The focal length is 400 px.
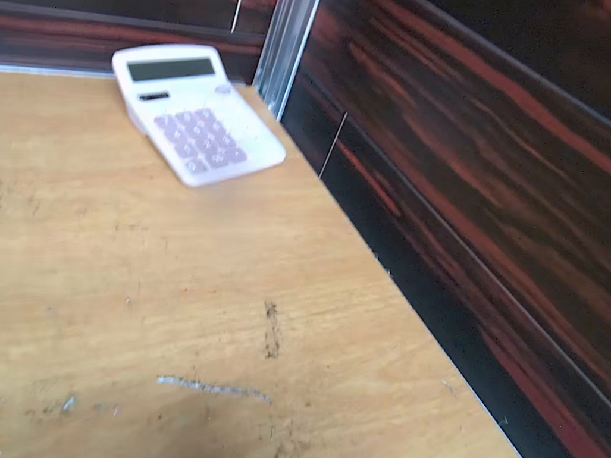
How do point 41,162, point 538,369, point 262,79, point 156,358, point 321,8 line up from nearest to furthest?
point 156,358
point 41,162
point 538,369
point 321,8
point 262,79

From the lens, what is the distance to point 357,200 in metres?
0.452

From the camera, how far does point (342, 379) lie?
0.854ft

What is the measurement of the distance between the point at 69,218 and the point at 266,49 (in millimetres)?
350

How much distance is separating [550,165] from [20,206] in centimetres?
36.4

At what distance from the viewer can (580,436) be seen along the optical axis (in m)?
0.298

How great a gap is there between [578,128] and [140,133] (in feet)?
1.080

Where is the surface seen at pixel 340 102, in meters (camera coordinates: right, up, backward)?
(0.032, 0.126, -0.471)

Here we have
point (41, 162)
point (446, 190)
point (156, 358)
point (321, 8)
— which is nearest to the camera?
point (156, 358)

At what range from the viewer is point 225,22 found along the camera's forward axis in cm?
48.5

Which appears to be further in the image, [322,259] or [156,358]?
[322,259]

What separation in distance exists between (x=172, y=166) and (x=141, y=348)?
0.168m

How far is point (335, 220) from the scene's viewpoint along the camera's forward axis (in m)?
0.387

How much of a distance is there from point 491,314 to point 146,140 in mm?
321

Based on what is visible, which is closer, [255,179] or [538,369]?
[538,369]

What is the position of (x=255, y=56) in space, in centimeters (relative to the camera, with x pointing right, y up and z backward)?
(-6.9, 20.2, -53.0)

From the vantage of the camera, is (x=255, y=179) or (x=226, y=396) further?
(x=255, y=179)

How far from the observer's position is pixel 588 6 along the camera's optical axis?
29.8cm

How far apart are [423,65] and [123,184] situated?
10.76 inches

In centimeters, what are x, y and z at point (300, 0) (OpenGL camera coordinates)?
(-1.3, 24.1, -49.5)

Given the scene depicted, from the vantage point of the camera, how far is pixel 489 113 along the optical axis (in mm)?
343

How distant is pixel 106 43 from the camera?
0.424 m

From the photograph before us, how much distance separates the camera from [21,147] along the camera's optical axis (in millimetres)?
291
